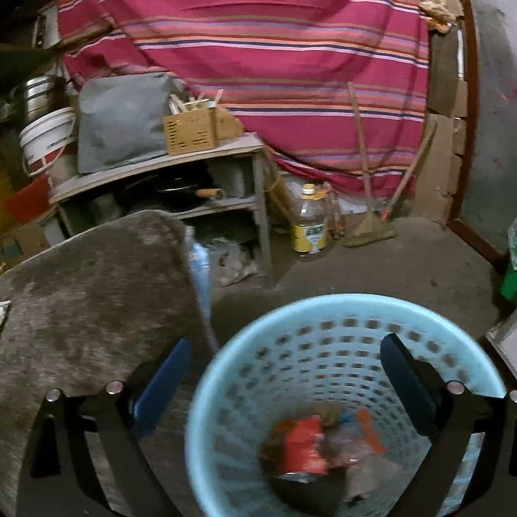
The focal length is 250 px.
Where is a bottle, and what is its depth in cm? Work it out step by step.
Position in the image: (310, 228)
Edge pixels: (310, 183), (310, 259)
Apparent size = 259 - 183 = 76 px
Actual size ≈ 33.7 cm
Depth = focal length · actual size / apparent size = 250 · 33.7 / 76 = 110.9 cm
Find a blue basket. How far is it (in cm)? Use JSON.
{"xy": [310, 350], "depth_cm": 25.2}
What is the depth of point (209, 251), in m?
0.961
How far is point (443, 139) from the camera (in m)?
1.128
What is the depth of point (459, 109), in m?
0.933
